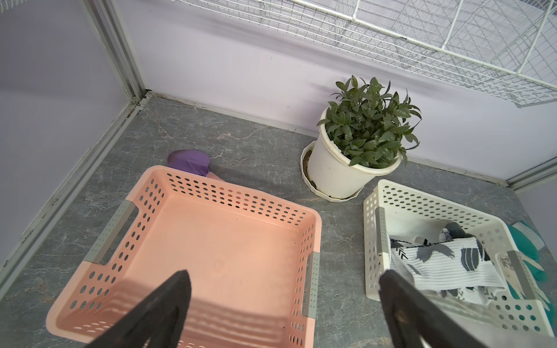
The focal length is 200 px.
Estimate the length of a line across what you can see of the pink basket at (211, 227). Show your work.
Real span: about 30.4 cm
Opposite edges: (88, 252), (318, 265)
Apparent span = sqrt((318 - 88)^2 + (265 - 252)^2) = 230 px
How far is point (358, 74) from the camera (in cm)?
44.9
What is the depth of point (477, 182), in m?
0.599
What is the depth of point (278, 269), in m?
0.353
